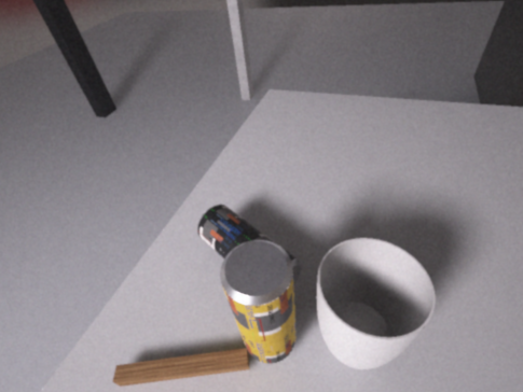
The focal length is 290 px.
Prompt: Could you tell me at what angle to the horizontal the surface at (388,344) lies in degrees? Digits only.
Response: 89

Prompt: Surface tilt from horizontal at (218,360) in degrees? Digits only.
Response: 0

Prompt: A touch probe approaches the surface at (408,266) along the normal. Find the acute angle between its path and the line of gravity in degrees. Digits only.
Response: 90

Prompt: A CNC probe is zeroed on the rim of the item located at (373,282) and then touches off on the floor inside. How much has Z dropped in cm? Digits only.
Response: 9.9

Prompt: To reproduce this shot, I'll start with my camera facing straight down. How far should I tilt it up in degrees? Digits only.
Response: 46

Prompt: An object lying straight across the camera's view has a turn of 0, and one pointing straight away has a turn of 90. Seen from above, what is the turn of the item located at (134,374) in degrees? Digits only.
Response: 6

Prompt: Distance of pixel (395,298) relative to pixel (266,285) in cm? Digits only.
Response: 15.1

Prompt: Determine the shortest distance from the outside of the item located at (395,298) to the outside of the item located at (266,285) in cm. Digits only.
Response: 1.9

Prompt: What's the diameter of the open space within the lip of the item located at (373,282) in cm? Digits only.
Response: 8.1

